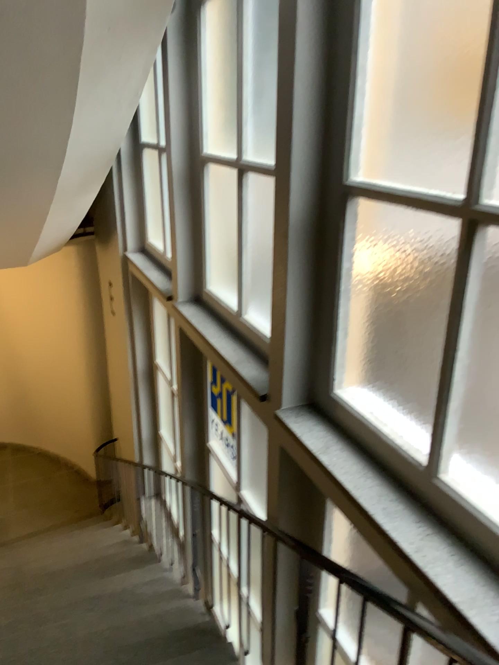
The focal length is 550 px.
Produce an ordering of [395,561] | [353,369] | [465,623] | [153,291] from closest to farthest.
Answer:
1. [465,623]
2. [395,561]
3. [353,369]
4. [153,291]

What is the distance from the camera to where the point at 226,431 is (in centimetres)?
368

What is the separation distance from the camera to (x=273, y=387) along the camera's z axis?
247 centimetres

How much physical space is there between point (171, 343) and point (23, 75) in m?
2.25

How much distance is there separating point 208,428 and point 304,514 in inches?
58.6

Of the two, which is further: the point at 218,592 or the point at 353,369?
the point at 218,592

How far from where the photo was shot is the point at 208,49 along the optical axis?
335cm

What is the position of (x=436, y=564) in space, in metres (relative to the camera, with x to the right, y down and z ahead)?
(0.54, 0.69, 1.60)

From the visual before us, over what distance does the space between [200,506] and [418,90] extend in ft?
10.9

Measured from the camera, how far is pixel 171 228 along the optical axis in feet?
12.5

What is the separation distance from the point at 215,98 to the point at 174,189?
63cm

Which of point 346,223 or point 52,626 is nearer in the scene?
point 346,223

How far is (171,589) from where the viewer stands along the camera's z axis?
390 cm

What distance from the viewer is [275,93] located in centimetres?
209

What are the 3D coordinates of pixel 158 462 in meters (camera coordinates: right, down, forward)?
(-0.80, 1.22, 4.91)

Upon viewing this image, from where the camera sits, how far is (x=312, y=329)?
7.70 feet

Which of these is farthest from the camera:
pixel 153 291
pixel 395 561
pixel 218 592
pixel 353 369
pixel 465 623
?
pixel 153 291

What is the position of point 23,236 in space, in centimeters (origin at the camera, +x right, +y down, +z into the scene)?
(-184, -73, 451)

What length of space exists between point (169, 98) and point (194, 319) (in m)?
1.39

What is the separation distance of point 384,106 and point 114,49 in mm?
1229

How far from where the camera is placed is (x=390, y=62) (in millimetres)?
2012

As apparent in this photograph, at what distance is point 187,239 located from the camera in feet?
12.4
